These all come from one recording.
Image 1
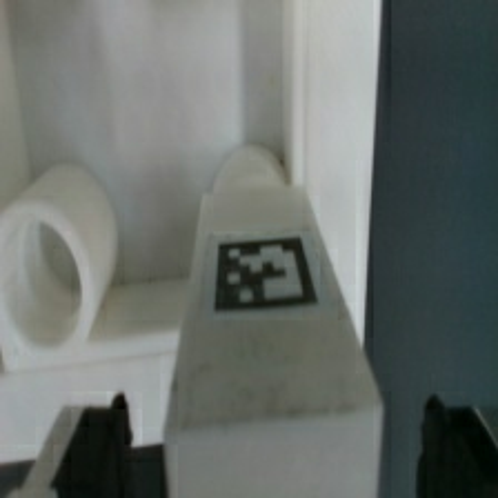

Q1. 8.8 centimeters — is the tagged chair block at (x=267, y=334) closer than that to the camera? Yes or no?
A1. yes

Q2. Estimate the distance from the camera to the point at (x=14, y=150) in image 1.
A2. roughly 12.2 centimeters

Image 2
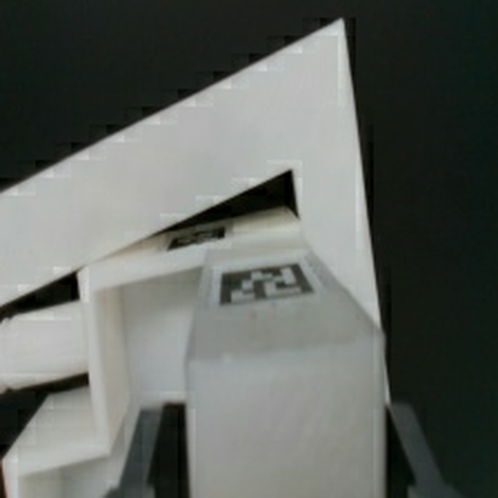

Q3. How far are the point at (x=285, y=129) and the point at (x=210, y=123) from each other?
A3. roughly 2.3 centimeters

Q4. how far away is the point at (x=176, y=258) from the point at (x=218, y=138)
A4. roughly 2.6 centimeters

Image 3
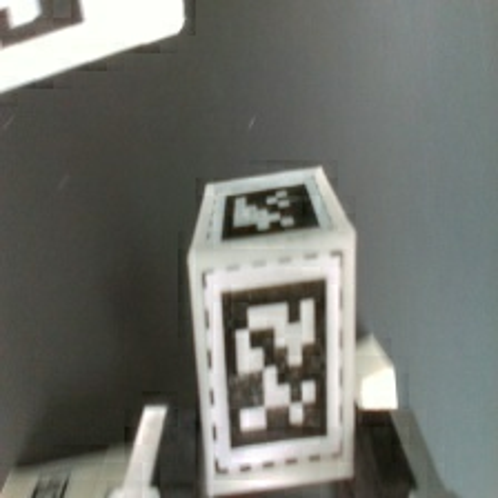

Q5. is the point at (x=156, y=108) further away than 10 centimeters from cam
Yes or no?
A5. yes

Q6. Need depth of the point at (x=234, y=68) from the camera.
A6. roughly 19.1 centimeters

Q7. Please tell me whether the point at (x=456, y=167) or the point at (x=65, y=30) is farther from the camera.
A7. the point at (x=456, y=167)

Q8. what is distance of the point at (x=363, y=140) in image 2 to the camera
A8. roughly 13.2 centimeters

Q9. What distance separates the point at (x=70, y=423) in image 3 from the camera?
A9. roughly 21.0 centimeters

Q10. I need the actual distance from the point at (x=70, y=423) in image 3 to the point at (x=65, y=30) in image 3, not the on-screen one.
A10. roughly 12.6 centimeters

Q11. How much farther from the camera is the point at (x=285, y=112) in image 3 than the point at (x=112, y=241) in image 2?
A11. 8.3 centimeters

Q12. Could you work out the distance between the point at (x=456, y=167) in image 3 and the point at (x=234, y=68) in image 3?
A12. roughly 13.9 centimeters

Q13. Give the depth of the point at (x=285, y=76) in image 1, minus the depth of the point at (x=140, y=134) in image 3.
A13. -6.8 centimeters

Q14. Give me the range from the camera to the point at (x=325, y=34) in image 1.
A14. roughly 10.3 centimeters

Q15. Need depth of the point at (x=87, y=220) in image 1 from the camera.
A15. roughly 11.9 centimeters

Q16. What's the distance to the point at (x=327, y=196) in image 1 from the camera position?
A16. roughly 11.3 centimeters

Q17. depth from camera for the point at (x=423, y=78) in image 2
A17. roughly 12.8 centimeters

